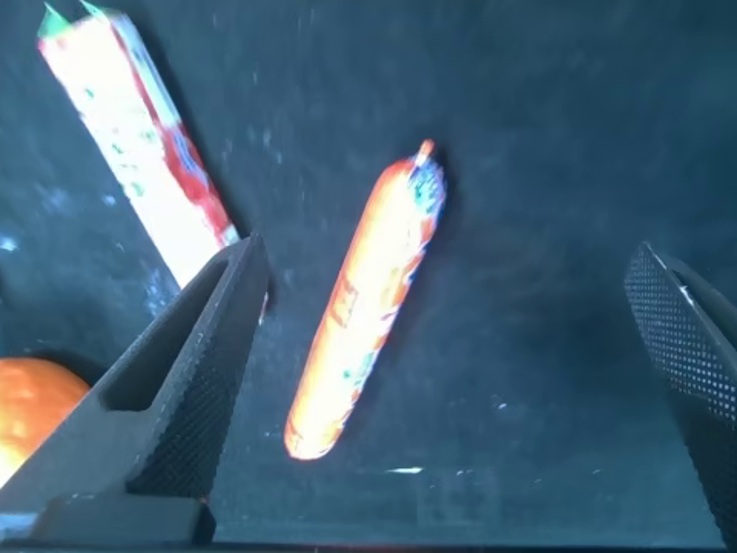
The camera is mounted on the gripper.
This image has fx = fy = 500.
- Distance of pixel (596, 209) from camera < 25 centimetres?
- yes
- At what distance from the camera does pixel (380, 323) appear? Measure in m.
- 0.212 metres
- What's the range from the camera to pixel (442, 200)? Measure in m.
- 0.190 metres
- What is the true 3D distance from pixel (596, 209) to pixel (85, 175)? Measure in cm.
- 22.0 centimetres
